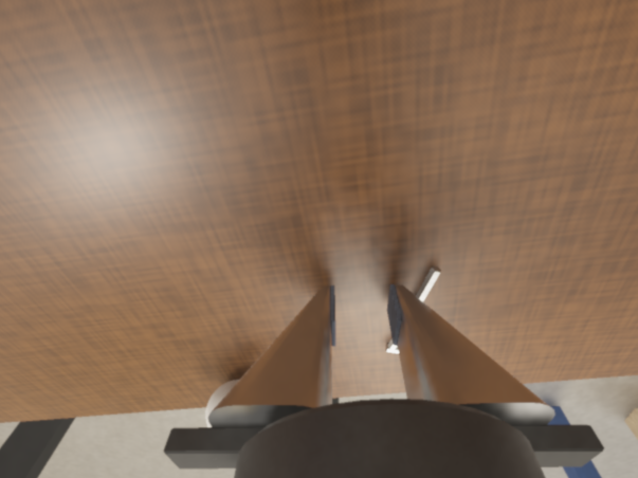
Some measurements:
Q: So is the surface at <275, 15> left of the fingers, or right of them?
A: Left.
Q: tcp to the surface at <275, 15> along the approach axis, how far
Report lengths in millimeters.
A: Approx. 5 millimeters.
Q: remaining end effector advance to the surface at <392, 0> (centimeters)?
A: Approx. 0.5 centimeters.
